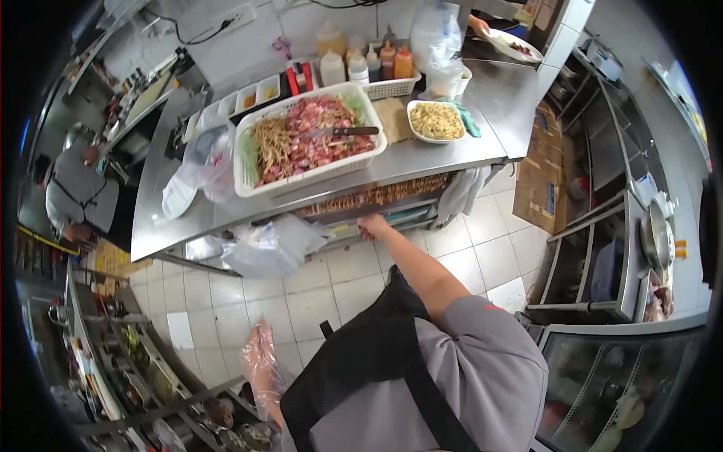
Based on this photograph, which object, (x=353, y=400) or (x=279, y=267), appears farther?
(x=279, y=267)

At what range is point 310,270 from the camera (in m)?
1.308

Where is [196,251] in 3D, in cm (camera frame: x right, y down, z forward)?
(-77.2, 9.0, 84.3)

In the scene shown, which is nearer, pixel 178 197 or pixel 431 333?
pixel 431 333

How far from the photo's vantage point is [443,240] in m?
1.319

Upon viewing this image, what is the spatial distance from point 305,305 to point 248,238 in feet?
2.385

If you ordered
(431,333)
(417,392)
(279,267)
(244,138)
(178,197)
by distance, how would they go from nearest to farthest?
(417,392), (431,333), (244,138), (178,197), (279,267)

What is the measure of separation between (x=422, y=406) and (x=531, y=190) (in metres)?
1.605

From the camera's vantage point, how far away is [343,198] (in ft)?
2.060

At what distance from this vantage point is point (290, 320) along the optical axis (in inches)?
48.47

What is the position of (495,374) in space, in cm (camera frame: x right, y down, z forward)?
(12.0, 13.2, 15.8)

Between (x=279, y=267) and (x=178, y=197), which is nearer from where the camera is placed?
(x=178, y=197)

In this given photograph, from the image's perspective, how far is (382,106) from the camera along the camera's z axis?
1.970 ft

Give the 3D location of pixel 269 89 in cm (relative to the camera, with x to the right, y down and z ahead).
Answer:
(-30.4, -45.2, 58.8)

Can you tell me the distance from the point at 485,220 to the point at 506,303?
0.530m

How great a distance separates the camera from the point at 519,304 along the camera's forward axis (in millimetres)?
1117

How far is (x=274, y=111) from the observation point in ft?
1.756

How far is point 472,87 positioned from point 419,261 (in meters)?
0.652

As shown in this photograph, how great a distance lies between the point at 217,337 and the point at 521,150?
74.26 inches

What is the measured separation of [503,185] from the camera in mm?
1299

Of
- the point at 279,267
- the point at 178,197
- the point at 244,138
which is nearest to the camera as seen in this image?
the point at 244,138

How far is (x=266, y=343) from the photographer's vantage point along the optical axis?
339 millimetres

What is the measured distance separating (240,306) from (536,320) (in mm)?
1813
